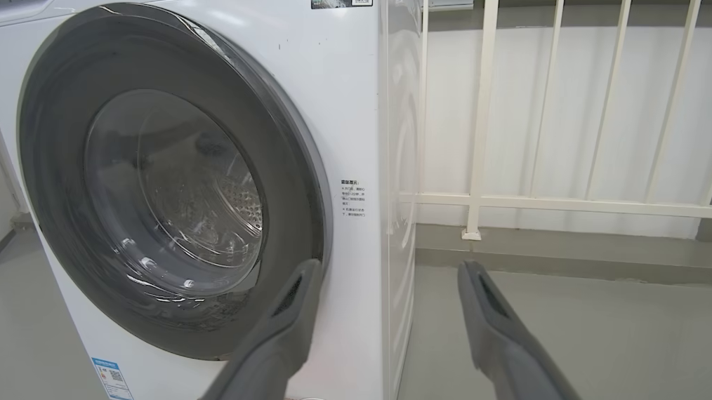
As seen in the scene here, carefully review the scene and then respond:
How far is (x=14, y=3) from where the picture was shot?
47.2 centimetres

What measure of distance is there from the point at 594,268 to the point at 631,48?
2.447ft

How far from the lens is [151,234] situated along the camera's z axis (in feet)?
1.995

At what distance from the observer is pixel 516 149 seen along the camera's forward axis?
1220 millimetres

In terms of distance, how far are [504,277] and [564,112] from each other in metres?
0.611

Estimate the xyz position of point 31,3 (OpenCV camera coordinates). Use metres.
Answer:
(-0.430, -0.262, 0.464)

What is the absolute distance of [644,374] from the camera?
2.304 ft

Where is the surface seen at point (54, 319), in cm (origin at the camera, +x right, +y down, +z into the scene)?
(-89.5, 35.5, 102.4)

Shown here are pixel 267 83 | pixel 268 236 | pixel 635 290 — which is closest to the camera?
pixel 267 83

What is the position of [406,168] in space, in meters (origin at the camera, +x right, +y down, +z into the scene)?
(0.090, -0.055, 0.614)

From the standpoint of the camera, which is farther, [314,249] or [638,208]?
[638,208]

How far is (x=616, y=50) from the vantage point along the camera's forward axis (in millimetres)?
1015

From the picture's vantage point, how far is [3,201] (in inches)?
55.65

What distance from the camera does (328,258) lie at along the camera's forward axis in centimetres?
45.0

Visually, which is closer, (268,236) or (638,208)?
(268,236)

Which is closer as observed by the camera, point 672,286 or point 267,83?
point 267,83

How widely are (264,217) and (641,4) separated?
133.0cm

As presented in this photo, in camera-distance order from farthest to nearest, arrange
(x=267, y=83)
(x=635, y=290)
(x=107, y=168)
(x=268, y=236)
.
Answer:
(x=635, y=290)
(x=107, y=168)
(x=268, y=236)
(x=267, y=83)

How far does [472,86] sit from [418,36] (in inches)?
23.68

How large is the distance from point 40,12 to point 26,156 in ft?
0.646

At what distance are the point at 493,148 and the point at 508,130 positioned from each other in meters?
0.077

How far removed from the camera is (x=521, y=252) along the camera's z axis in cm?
119.2

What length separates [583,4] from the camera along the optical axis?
3.447 feet
